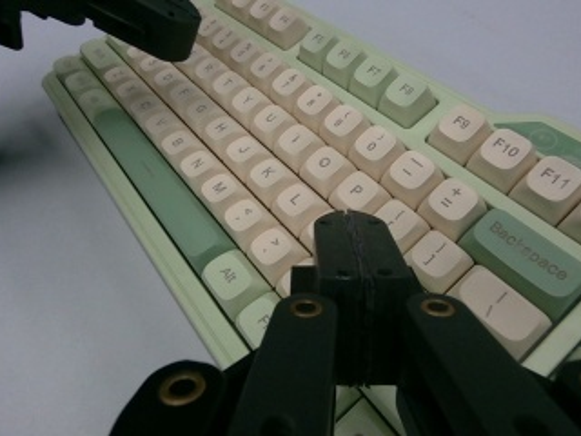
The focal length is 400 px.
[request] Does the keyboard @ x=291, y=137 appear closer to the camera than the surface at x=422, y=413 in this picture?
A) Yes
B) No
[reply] B)
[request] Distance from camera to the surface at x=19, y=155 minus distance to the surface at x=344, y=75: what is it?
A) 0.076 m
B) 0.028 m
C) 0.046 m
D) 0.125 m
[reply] A)
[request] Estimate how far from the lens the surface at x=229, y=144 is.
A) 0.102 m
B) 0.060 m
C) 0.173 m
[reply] C)
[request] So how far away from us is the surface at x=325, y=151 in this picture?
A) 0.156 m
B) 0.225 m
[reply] A)
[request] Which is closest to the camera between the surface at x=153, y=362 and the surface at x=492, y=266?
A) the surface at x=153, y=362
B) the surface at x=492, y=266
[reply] B)
